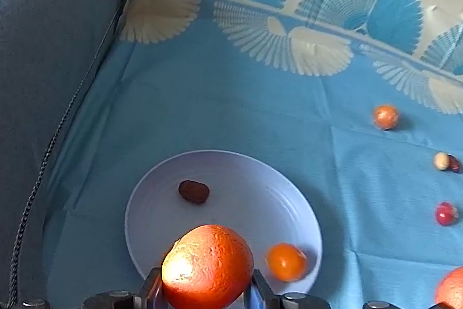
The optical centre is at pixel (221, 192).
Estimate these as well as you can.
Give the 3D coordinates of the brown date relative to the camera origin, in inches, with the axis convention x right, y up, z backward. Answer: [-0.6, -0.3, -15.9]
